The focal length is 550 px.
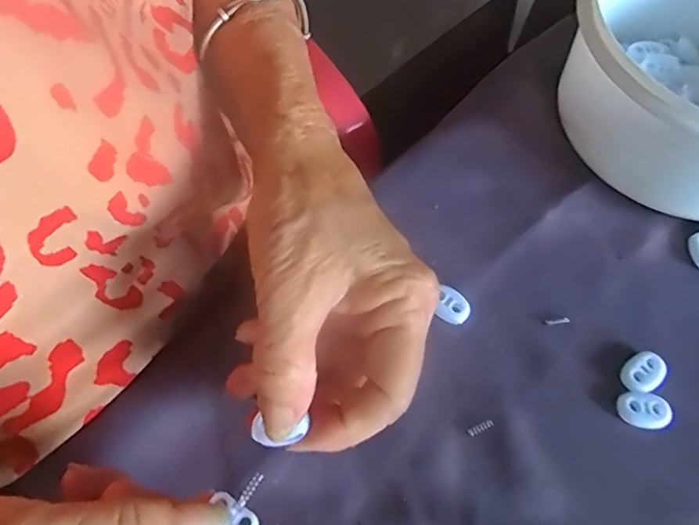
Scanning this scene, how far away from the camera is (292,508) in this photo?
0.228 meters

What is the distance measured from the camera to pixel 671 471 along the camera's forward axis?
0.777 feet

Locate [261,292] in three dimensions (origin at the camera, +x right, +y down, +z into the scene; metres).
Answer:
(-0.030, 0.010, 0.191)

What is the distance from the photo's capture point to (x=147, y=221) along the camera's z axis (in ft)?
0.734

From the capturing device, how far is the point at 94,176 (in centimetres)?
19.2

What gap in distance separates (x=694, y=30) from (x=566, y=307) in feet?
0.706

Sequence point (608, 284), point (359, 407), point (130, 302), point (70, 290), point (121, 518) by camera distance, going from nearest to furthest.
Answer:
point (121, 518)
point (359, 407)
point (70, 290)
point (130, 302)
point (608, 284)

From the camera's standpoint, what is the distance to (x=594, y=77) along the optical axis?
307 millimetres

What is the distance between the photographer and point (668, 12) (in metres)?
0.354

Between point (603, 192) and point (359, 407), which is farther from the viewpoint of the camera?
point (603, 192)

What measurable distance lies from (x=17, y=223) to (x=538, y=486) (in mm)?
225

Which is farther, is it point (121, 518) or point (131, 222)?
point (131, 222)

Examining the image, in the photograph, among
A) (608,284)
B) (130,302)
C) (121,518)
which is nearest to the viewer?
(121,518)

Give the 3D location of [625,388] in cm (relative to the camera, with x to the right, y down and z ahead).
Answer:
(12.6, 5.8, 25.4)

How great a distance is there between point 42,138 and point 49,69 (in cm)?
2.2

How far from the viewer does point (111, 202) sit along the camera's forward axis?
0.203 metres

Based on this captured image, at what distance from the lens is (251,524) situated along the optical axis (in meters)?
0.172

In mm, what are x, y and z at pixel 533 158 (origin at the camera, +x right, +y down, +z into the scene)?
(105, -59, 317)

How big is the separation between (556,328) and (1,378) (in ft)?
0.784

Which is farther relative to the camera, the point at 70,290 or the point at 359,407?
the point at 70,290

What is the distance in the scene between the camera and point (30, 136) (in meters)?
0.172

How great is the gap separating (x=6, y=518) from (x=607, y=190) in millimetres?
305

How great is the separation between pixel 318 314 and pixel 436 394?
8.8 cm
